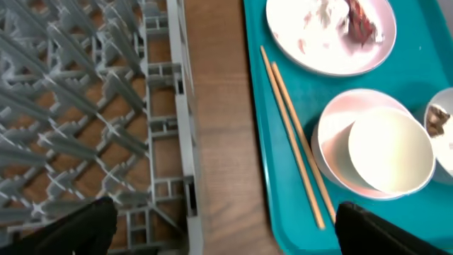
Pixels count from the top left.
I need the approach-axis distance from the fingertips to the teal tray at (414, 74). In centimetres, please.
26.2 cm
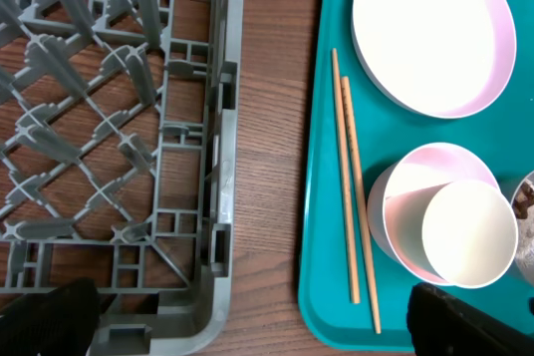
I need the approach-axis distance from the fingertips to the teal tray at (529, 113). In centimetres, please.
28.9 cm
